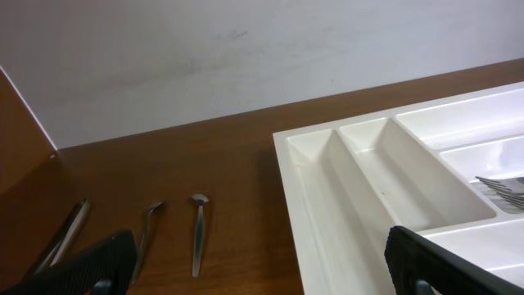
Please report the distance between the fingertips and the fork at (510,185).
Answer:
The fork at (510,185) sits 351 millimeters from the gripper's fingertips.
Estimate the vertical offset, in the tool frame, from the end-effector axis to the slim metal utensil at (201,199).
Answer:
For the arm to point straight at the slim metal utensil at (201,199), its up/down shift in gripper coordinates is 165 millimeters down.
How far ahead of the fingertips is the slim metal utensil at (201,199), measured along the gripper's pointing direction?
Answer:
The approach depth from the fingertips to the slim metal utensil at (201,199) is about 244 millimeters.
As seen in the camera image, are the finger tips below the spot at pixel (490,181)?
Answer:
Yes.
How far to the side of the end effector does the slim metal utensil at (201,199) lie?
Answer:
The left/right displacement of the slim metal utensil at (201,199) relative to the tool tip is 91 millimeters left.
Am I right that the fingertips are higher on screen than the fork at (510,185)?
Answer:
No.
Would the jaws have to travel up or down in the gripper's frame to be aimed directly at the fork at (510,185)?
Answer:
To aim directly at the fork at (510,185), the end effector must shift, in its own frame, down.
